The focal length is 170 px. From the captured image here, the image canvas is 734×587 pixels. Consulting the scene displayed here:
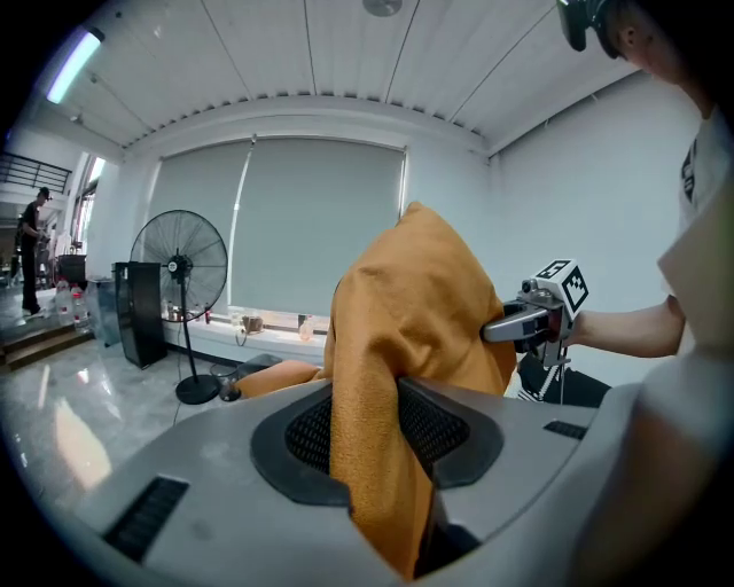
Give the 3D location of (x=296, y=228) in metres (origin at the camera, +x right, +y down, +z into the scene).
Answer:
(-0.717, -0.621, 1.550)

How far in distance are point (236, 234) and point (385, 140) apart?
184.2cm

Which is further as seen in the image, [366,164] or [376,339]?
[366,164]

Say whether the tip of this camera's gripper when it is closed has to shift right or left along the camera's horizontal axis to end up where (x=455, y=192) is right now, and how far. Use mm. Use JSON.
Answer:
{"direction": "right", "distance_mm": 881}

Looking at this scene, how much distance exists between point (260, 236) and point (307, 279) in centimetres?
65.4

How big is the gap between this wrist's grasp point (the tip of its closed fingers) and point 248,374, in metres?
1.574

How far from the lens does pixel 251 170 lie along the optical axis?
1.395 meters

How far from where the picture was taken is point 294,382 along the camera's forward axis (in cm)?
103.6

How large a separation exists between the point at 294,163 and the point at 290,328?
175.0cm

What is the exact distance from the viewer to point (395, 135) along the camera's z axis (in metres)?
1.405

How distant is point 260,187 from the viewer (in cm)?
144.1

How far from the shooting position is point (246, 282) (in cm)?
154.8

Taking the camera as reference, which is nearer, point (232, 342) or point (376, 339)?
point (376, 339)

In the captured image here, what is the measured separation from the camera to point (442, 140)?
4.748 feet

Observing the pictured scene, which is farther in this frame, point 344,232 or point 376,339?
point 344,232

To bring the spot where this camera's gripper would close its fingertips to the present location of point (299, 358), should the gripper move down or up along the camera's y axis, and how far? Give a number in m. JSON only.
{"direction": "down", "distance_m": 0.566}

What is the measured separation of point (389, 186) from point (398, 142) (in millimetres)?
529

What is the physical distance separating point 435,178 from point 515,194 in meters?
0.866

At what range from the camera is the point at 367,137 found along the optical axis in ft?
4.748

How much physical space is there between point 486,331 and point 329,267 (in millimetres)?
1575

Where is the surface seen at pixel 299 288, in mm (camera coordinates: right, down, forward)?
(-691, -41, 1626)

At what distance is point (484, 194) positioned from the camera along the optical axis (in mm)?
1581

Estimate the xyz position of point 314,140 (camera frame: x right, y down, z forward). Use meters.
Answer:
(-0.591, -1.624, 1.442)

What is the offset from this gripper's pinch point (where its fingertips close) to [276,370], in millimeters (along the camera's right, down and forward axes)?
(-695, 526, 1010)

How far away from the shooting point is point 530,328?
0.562 feet
